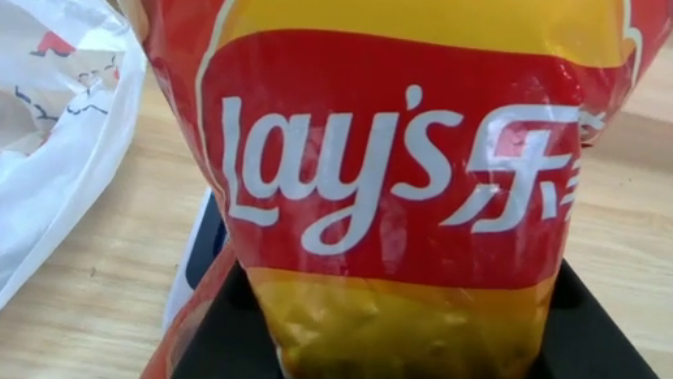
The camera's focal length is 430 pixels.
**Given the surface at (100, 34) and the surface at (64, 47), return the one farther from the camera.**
The surface at (64, 47)

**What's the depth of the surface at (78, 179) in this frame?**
20.3 cm

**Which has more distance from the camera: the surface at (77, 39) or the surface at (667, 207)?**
The surface at (667, 207)

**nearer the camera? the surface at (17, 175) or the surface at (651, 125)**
The surface at (17, 175)

